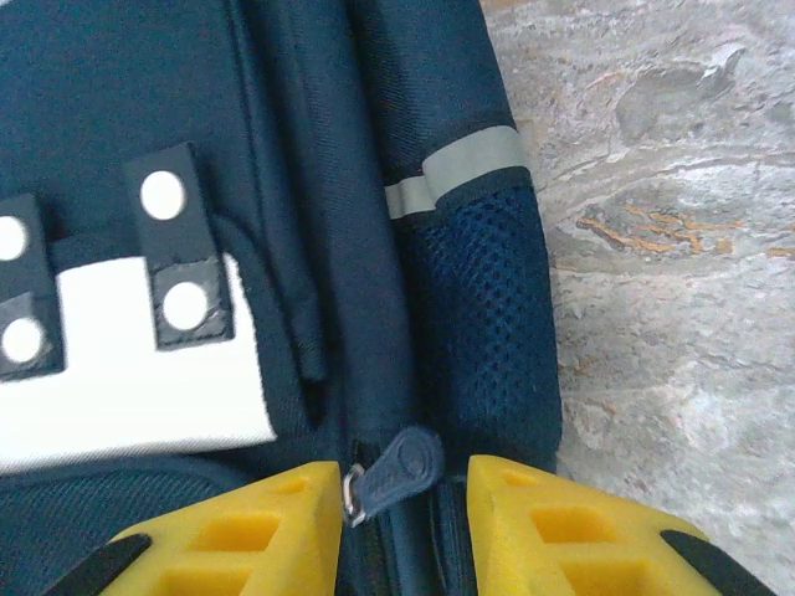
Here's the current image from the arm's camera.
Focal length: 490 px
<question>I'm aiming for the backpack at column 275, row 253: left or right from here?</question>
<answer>Left!</answer>
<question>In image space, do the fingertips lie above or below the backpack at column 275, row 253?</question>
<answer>In the image, the fingertips are below the backpack at column 275, row 253.</answer>
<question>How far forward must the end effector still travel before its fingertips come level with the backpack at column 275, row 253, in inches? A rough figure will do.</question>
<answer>It's 2 in.</answer>
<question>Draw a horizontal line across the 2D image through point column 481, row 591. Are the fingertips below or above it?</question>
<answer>The fingertips appear above point column 481, row 591 in the 2D image.</answer>
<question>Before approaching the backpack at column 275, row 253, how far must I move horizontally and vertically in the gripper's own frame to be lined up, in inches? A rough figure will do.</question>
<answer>You'd move 1 in left and 1 in up.</answer>
